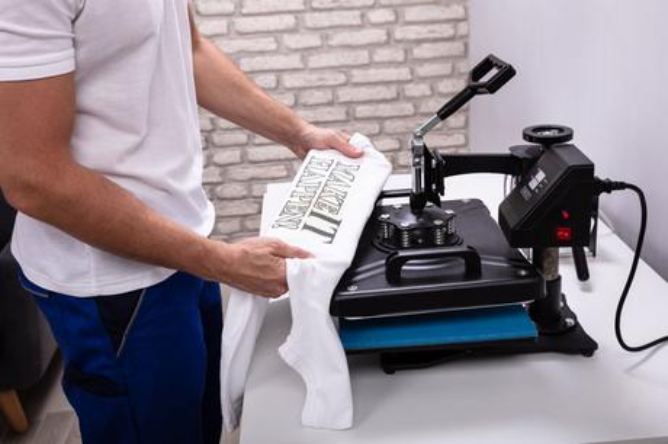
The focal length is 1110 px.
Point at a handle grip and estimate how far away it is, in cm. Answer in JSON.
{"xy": [432, 254], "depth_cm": 163.0}
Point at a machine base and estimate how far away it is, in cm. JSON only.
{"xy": [500, 347], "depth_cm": 167.0}
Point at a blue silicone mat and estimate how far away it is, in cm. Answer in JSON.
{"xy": [437, 328], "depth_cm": 163.3}
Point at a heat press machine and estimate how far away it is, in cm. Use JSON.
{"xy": [469, 253], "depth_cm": 161.3}
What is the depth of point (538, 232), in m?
1.602
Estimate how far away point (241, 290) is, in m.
1.695
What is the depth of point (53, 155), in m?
1.581
